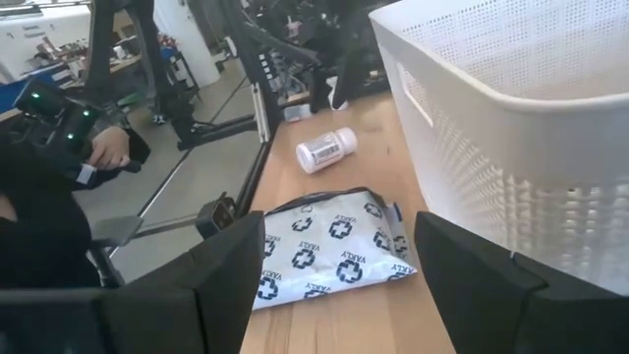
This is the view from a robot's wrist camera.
Fingertips to the small white cylindrical plastic bottle near (328, 147), what's the distance? [cm] Round it. Spell it out.
Forty-one centimetres
Is the white pack near (337, 244) inside 11 centimetres of the manipulator's finger tips? (Y/N)
N
